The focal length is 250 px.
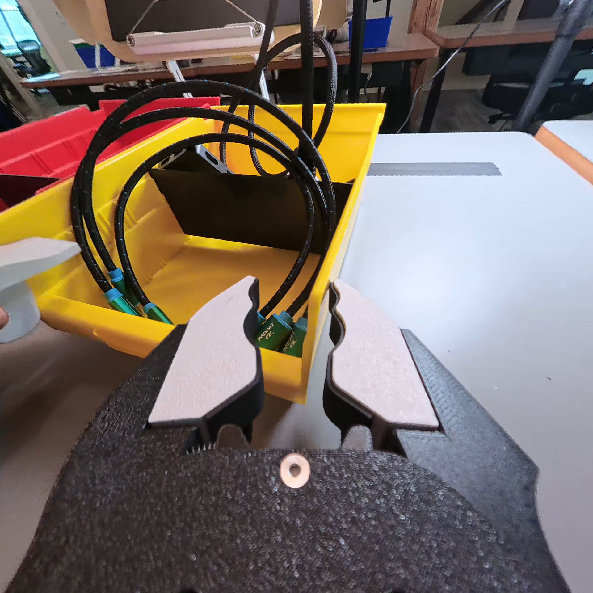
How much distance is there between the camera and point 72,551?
1.59 inches

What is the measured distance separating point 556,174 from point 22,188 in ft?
2.164

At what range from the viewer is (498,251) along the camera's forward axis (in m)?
0.249

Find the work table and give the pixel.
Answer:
(465, 256)

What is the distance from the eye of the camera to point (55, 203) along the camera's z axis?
177 millimetres

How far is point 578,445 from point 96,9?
70.8 centimetres

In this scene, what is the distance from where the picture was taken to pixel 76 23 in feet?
4.820

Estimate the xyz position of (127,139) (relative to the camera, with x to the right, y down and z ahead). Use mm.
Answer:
(-280, -261, 413)

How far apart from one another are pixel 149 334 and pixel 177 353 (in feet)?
0.278

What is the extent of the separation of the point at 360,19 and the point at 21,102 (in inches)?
242.43

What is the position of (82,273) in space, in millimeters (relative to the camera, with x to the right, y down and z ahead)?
(-170, -18, 197)

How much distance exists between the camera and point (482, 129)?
236.7cm

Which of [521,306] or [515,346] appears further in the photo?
[521,306]

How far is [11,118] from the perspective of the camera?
8.256 ft

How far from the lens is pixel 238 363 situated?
0.253 ft

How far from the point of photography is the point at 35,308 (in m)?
0.162

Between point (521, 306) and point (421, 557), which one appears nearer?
point (421, 557)

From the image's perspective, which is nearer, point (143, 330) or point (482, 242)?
point (143, 330)
